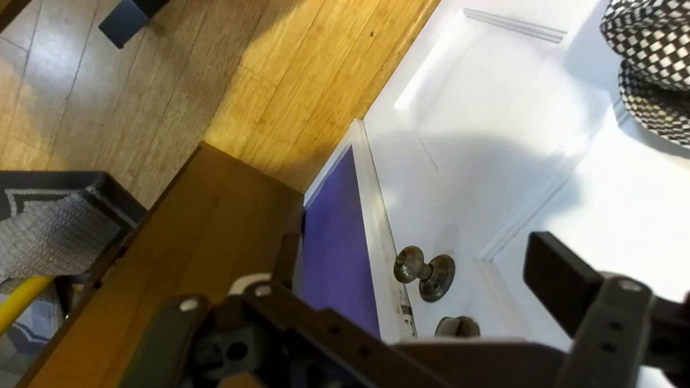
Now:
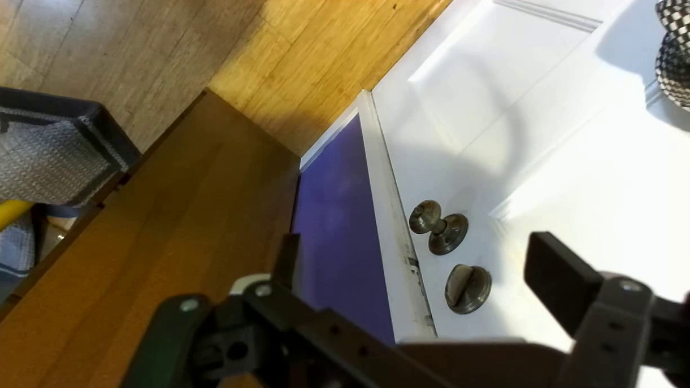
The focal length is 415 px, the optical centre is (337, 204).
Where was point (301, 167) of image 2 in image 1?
[305, 204]
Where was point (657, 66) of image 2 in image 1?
[620, 83]
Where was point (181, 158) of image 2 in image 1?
[178, 220]
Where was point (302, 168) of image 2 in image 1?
[306, 205]
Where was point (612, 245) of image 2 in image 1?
hidden
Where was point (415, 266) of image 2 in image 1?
[409, 315]
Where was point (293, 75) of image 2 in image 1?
[283, 116]
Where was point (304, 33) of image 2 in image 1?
[287, 74]
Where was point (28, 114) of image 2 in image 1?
[40, 192]
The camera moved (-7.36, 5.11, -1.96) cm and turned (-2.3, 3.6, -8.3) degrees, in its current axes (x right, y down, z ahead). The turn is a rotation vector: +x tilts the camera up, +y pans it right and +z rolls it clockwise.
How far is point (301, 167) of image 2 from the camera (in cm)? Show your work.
In image 1: (305, 204)
Lens distortion: small
Corrected for the turn = (305, 204) rotated by (2.3, -3.6, 8.3) degrees = (280, 181)
Disparity in x = 280 − 301 = -21 px
Pixels from centre = 280 − 337 = -57 px
Depth = (focal length × move right − pixels from centre × move ahead) / disparity = (415 × (-7.36) − (-57) × (-1.96)) / (-21) = (-3054.4 − 111.72) / (-21) = -3166.12 / (-21) = 150.8 cm
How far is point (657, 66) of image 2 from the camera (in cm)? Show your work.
In image 1: (620, 83)
Lens distortion: small
Corrected for the turn = (620, 83) rotated by (2.3, -3.6, 8.3) degrees = (601, 109)
Disparity in x = 601 − 657 = -56 px
Pixels from centre = 601 − 337 = 264 px
Depth = (focal length × move right − pixels from centre × move ahead) / disparity = (415 × (-7.36) − 264 × (-1.96)) / (-56) = (-3054.4 − (-517.44)) / (-56) = -2536.96 / (-56) = 45.3 cm
